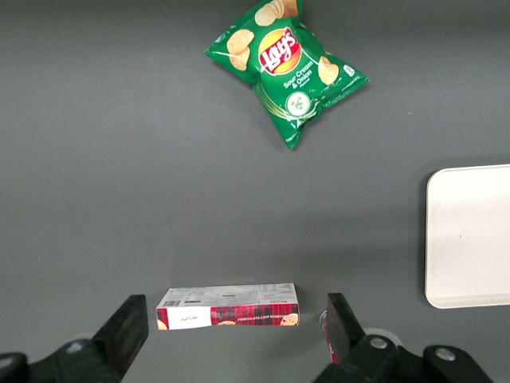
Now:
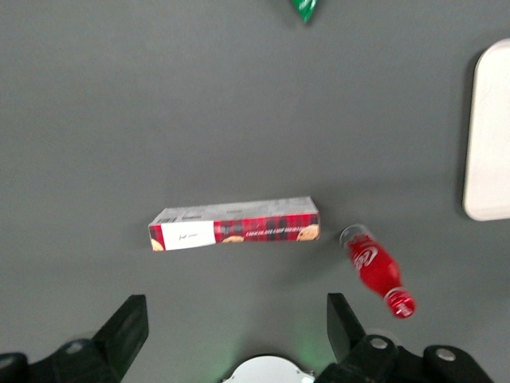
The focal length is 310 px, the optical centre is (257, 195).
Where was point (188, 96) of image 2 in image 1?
[196, 198]
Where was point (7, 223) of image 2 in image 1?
[33, 295]
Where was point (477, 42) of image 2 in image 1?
[426, 167]
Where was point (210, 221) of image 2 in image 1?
[208, 307]
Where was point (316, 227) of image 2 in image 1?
[296, 315]
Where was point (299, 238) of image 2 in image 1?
[282, 323]
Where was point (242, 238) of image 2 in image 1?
[234, 322]
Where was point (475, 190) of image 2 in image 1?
[434, 282]
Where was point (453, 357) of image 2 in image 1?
on the gripper
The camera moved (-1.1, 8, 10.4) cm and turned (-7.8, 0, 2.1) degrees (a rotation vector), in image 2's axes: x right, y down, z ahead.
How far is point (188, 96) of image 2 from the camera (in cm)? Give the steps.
In image 1: (196, 198)
Lens distortion: small
With the camera's turn undone = (196, 198) rotated by (7.8, 0, -2.1) degrees = (195, 158)
Parallax in y = 158 - 96 = 62 px
Pixels from centre = 158 - 195 = -37 px
Depth = (focal length * move down - pixels from centre * move ahead) / parallax = (310 * 8 - (-37) * 10.4) / 62 = (2480 - (-384.8)) / 62 = 2864.8 / 62 = 46.2 cm
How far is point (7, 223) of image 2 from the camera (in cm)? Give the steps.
In image 1: (33, 295)
Lens distortion: small
With the camera's turn undone = (33, 295) rotated by (7.8, 0, -2.1) degrees = (44, 258)
Parallax in x = 44 - 7 = 37 px
Pixels from centre = 44 - 257 = -213 px
Depth = (focal length * move right - pixels from centre * move ahead) / parallax = (310 * (-1.1) - (-213) * 10.4) / 37 = (-341 - (-2215.2)) / 37 = 1874.2 / 37 = 50.7 cm
